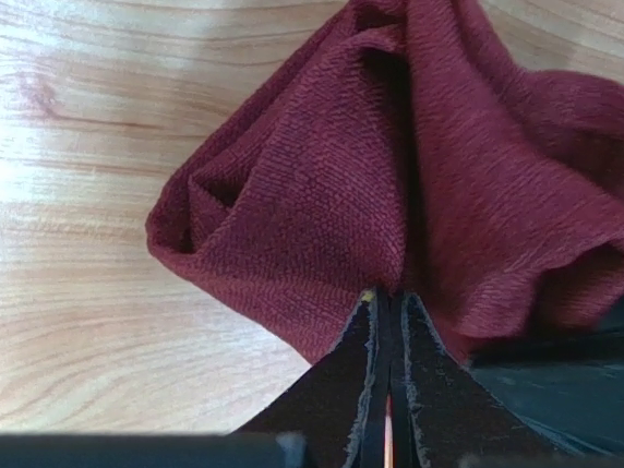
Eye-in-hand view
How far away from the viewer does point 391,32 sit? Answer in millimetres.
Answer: 143 millimetres or so.
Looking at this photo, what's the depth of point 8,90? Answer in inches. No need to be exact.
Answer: The depth is 6 inches.
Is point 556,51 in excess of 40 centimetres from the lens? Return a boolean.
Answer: False
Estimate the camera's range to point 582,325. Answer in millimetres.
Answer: Point 582,325 sits about 134 millimetres away.
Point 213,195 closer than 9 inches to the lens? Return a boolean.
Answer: True
